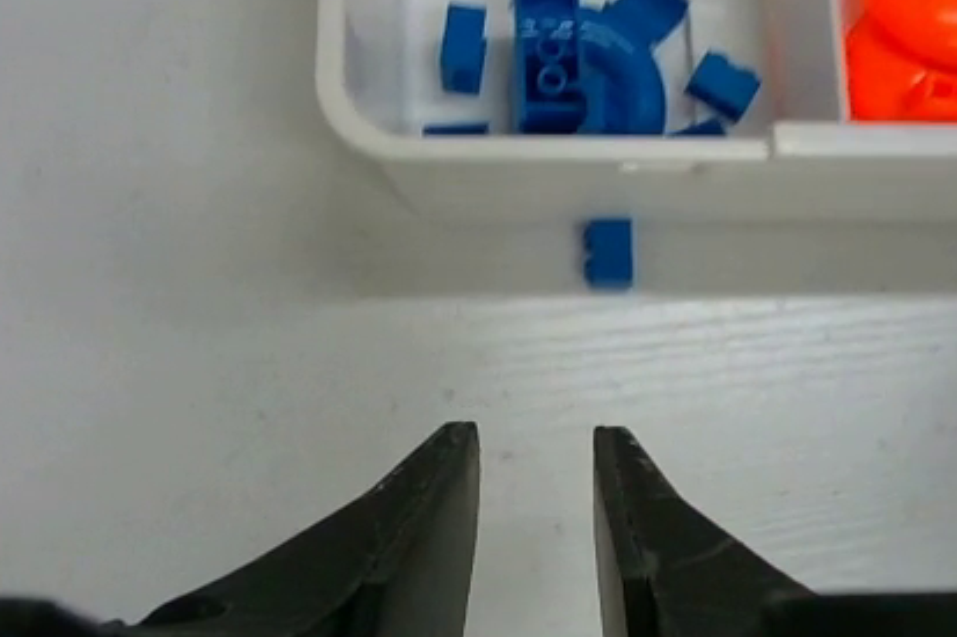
> Is the separation between the small blue square brick @ (724, 84) and the tool tip below 4.7 cm? Format: JSON
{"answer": false}
